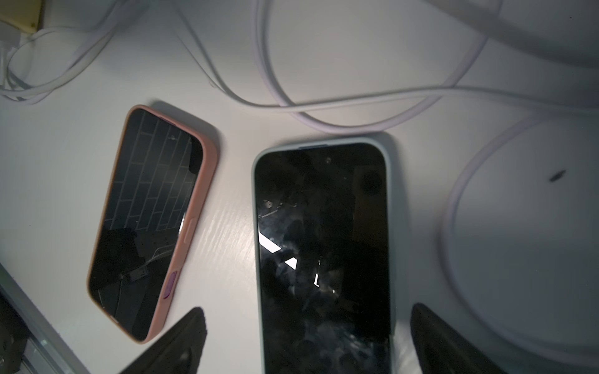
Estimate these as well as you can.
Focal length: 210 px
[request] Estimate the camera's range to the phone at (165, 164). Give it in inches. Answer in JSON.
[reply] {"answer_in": 5.4}
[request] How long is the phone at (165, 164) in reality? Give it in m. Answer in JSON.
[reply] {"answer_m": 0.147}
